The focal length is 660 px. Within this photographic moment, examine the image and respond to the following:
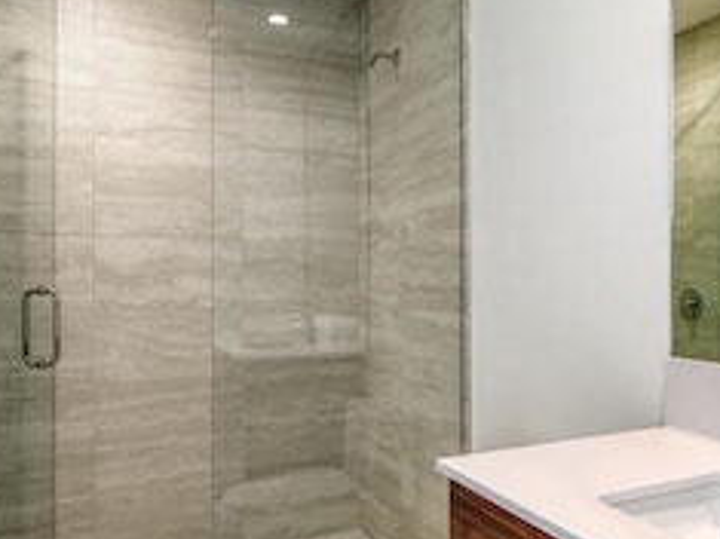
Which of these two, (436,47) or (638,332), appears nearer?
(638,332)

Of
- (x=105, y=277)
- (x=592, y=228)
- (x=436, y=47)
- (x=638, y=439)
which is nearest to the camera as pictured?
(x=638, y=439)

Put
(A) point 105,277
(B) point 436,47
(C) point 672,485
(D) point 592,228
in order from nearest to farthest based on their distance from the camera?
(C) point 672,485 < (D) point 592,228 < (B) point 436,47 < (A) point 105,277

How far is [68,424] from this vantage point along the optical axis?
291 cm

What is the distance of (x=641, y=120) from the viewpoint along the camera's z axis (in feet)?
4.90

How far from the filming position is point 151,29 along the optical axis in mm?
3011

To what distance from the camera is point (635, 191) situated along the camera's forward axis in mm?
1509

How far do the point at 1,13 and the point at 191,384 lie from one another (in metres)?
1.65

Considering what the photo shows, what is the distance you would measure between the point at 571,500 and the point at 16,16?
9.16 feet

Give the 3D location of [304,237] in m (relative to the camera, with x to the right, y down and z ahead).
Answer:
(-0.16, -0.12, 2.47)

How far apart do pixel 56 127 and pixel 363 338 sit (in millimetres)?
1516

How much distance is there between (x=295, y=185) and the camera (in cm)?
248

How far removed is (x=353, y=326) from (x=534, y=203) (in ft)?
2.98

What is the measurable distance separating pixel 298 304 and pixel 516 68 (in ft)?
3.67

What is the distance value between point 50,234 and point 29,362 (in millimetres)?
515

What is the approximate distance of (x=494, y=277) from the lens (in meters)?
2.10

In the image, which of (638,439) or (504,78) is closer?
(638,439)

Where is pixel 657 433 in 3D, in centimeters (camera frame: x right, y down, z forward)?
(67, 36, 138)

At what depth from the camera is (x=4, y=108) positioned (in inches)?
109

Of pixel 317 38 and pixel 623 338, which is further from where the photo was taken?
pixel 317 38

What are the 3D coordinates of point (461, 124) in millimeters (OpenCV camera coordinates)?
(389, -513, 2301)

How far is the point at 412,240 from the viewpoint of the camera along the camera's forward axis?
248cm

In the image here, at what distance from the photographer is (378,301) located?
253cm
